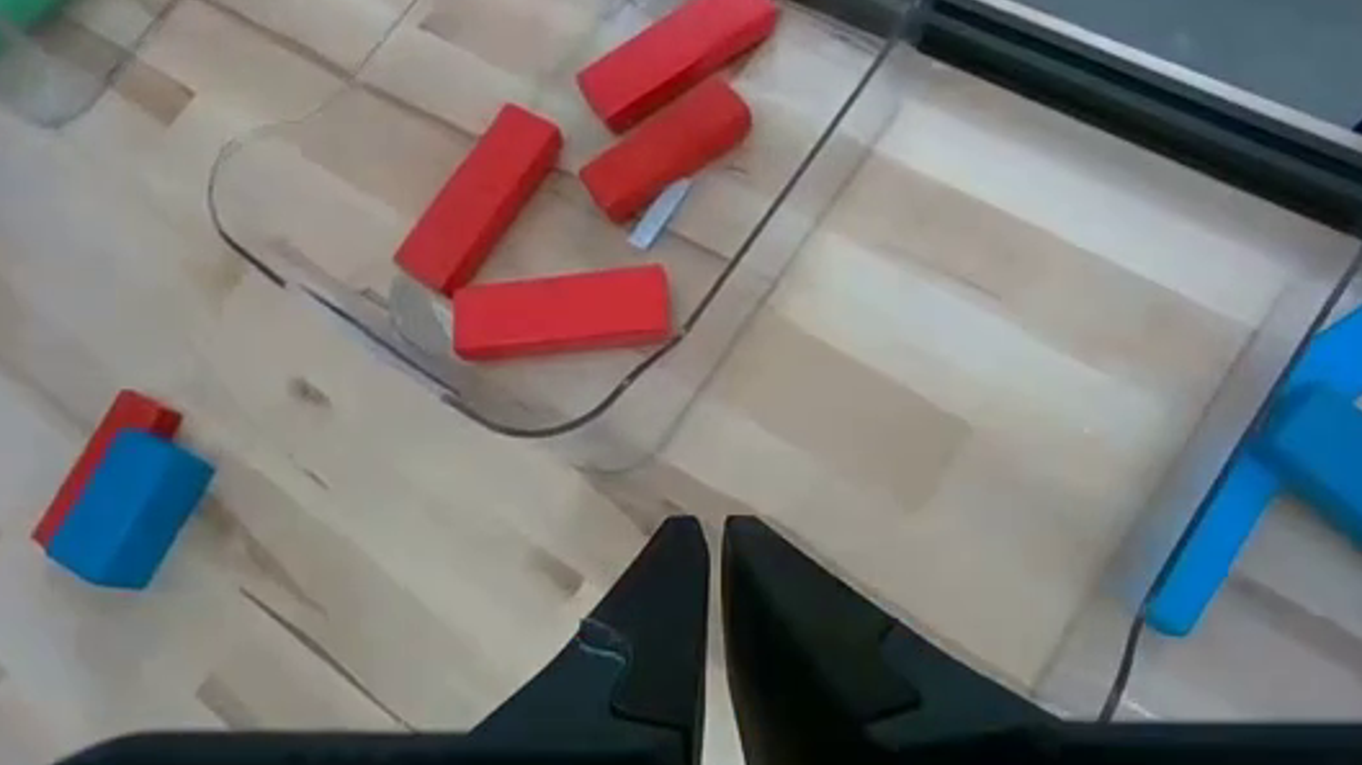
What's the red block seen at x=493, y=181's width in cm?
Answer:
3.2 cm
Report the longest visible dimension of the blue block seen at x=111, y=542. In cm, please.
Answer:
6.3 cm
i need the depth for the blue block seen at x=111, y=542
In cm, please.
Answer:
33.7 cm
